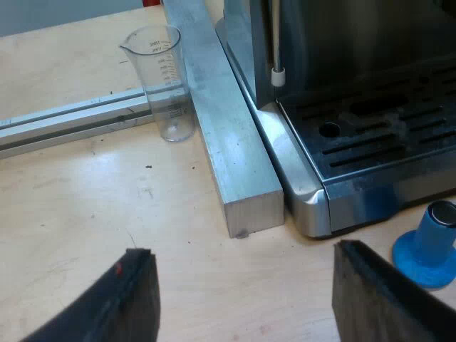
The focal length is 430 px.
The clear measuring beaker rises 11.4 cm from the table.
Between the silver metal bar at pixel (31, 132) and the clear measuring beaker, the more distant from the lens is the silver metal bar.
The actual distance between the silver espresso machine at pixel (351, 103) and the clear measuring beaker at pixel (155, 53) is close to 18.7 cm.
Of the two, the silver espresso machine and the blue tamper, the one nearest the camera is the blue tamper.
